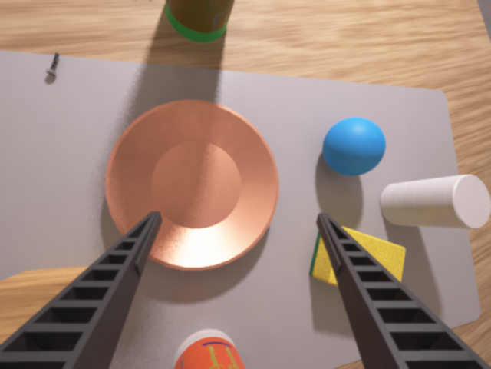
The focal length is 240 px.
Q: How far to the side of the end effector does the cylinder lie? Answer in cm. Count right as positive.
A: 19.4
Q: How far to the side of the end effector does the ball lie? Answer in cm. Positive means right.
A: 11.0
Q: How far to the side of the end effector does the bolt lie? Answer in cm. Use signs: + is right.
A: -16.2
